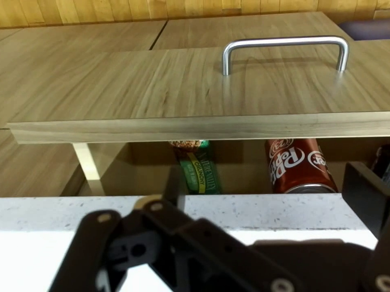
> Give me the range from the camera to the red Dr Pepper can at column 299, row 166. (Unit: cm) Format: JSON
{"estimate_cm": 26.8}
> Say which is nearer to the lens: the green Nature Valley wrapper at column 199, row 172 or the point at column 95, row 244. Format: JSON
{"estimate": "point at column 95, row 244"}
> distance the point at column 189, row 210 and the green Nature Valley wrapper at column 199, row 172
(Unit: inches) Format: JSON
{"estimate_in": 4.8}
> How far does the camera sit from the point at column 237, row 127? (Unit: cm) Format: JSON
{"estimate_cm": 21.2}
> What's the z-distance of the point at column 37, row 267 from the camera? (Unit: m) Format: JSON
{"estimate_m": 0.259}
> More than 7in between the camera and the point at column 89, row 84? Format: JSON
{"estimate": true}
